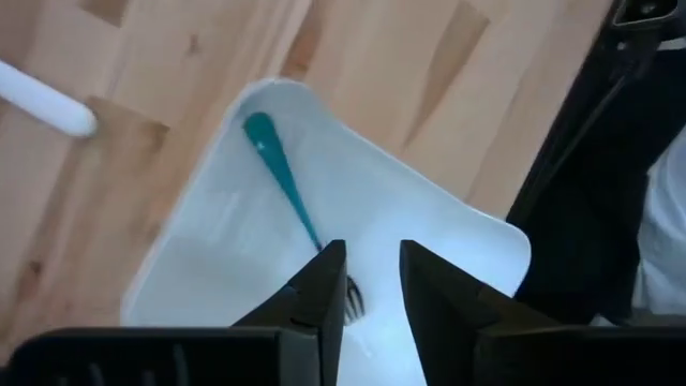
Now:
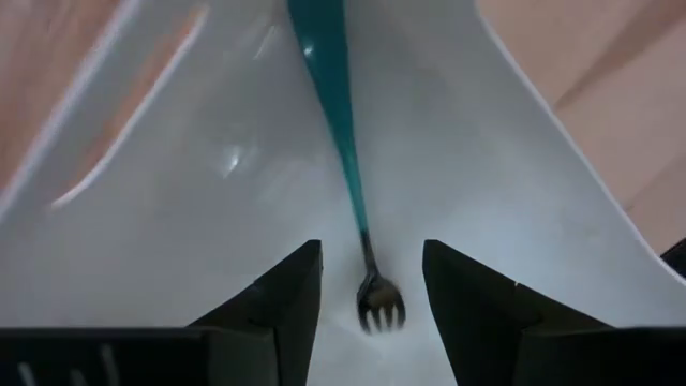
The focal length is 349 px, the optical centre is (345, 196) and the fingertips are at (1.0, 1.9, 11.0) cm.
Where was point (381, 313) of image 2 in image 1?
[348, 306]
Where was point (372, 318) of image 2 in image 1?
[345, 311]
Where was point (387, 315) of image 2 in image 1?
[353, 307]
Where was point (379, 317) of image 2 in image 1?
[349, 310]
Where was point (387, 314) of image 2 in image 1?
[353, 306]
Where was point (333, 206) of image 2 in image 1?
[291, 240]
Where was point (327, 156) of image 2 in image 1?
[281, 203]
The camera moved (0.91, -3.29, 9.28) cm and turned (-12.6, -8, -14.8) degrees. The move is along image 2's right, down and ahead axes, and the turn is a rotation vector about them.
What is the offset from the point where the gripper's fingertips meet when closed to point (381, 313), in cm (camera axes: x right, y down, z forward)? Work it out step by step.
In image 1: (348, 306)
Lens distortion: small
Corrected for the turn = (348, 306) rotated by (12.6, 8, 14.8) degrees = (378, 230)
Shift in y = 230 - 313 = -83 px
Pixels from centre = 230 - 196 = 34 px
Depth = (focal length * move down - pixels from centre * move ahead) / shift = (349 * (-3.29) - 34 * 9.28) / (-83) = (-1148.21 - 315.52) / (-83) = -1463.73 / (-83) = 17.6 cm
Right of the camera = (x - centre x) * depth / focal length = (381 - 345) * 17.6 / 349 = 1.8 cm
Down from the camera = (y - centre y) * depth / focal length = (313 - 196) * 17.6 / 349 = 5.9 cm
Offset = (right, down, depth) - fingertips = (1.8, 5.9, 17.6) - (1.0, 1.9, 11.0) = (0.8, 4.0, 6.6) cm
Between the fingers? no
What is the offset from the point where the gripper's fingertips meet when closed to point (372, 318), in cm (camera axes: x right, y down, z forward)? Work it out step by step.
In image 1: (345, 311)
Lens distortion: small
Corrected for the turn = (345, 311) rotated by (12.6, 8, 14.8) degrees = (374, 234)
Shift in y = 234 - 318 = -84 px
Pixels from centre = 234 - 196 = 38 px
Depth = (focal length * move down - pixels from centre * move ahead) / shift = (349 * (-3.29) - 38 * 9.28) / (-84) = (-1148.21 - 352.64) / (-84) = -1500.85 / (-84) = 17.9 cm
Right of the camera = (x - centre x) * depth / focal length = (372 - 345) * 17.9 / 349 = 1.4 cm
Down from the camera = (y - centre y) * depth / focal length = (318 - 196) * 17.9 / 349 = 6.3 cm
Offset = (right, down, depth) - fingertips = (1.4, 6.3, 17.9) - (1.0, 1.9, 11.0) = (0.4, 4.4, 6.9) cm
Between the fingers? no
